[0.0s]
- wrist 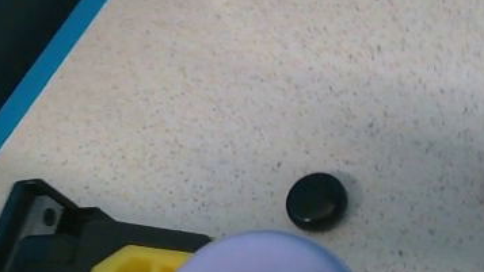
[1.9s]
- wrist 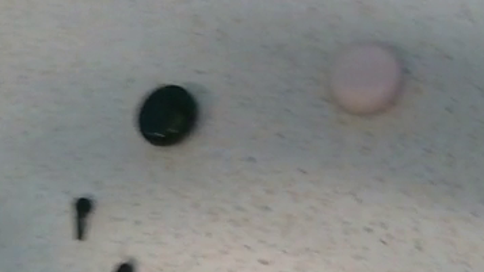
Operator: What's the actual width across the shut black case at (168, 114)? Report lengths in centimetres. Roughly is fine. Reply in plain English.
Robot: The shut black case at (168, 114) is roughly 5 cm across.
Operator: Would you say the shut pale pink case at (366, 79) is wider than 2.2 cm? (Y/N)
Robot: Y
